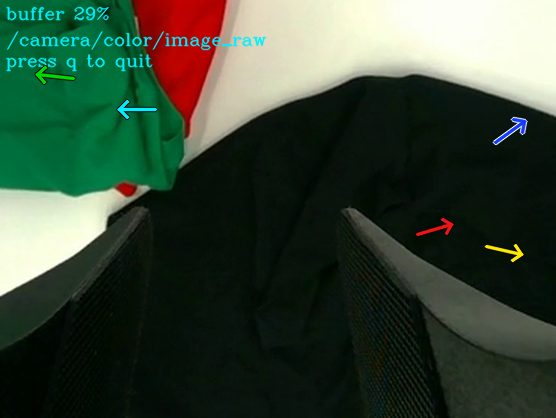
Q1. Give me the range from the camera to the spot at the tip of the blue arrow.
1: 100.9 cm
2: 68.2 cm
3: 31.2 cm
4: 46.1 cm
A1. 4

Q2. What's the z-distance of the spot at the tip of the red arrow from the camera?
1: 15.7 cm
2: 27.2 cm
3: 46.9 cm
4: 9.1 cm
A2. 3

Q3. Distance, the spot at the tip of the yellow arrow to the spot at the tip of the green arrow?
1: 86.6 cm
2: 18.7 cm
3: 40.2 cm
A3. 3

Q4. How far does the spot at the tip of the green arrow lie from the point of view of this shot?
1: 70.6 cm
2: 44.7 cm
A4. 2

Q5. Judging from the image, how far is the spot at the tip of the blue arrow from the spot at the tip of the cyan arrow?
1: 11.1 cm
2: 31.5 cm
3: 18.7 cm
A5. 2

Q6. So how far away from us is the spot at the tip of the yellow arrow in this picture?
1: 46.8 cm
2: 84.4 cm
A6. 1

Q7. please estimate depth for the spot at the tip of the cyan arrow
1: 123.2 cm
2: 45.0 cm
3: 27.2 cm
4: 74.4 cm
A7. 2

